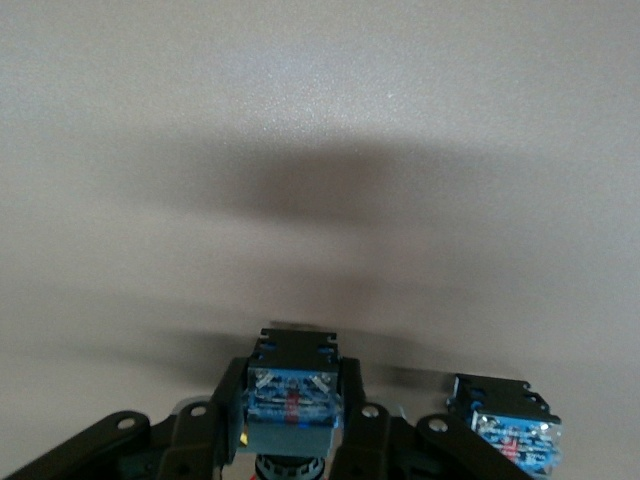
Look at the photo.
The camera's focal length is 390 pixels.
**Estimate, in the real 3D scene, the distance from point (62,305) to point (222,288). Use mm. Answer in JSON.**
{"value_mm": 77}

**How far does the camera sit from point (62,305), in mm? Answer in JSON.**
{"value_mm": 177}

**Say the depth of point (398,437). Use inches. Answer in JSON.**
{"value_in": 4}

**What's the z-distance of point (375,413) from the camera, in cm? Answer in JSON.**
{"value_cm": 11}

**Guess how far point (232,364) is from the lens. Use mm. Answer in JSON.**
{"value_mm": 149}

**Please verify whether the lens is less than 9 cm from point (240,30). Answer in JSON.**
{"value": false}

